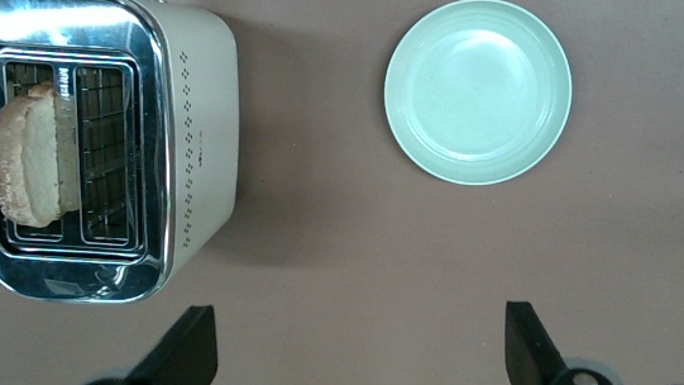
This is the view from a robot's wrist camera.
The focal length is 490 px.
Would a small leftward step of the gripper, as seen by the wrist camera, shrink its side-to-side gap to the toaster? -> Yes.
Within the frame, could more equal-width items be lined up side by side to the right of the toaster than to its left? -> Yes.
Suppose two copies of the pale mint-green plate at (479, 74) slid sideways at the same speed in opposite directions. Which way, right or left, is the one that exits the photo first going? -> Right.
